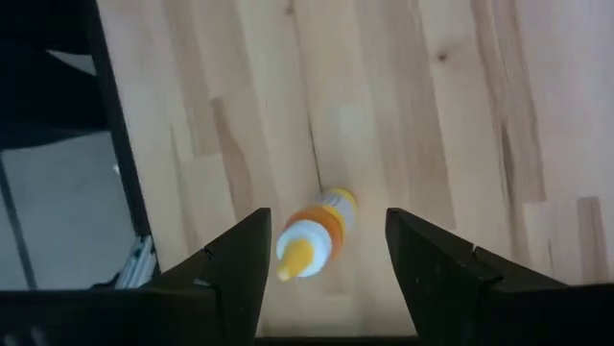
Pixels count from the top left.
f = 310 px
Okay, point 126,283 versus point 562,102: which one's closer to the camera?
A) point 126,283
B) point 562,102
B
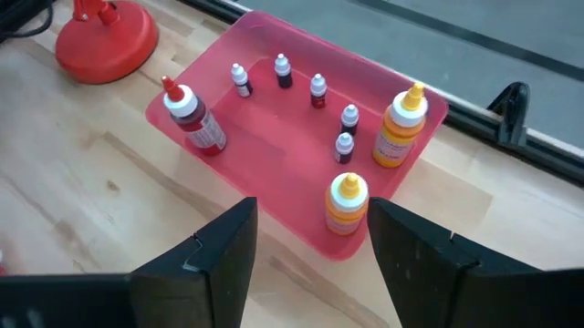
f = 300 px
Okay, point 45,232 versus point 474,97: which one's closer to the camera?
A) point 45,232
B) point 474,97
A
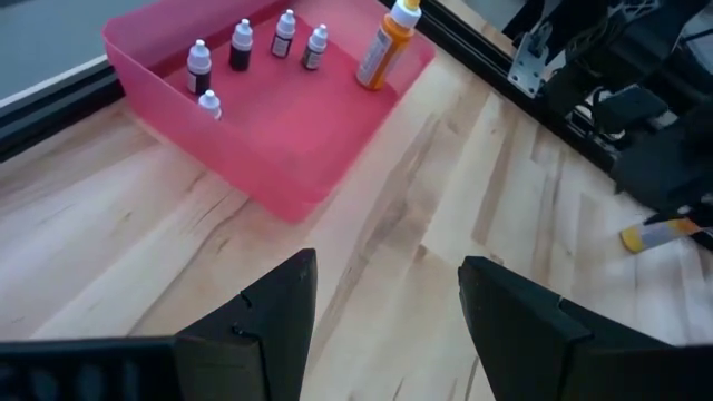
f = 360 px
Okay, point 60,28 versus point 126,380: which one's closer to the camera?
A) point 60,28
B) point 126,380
B
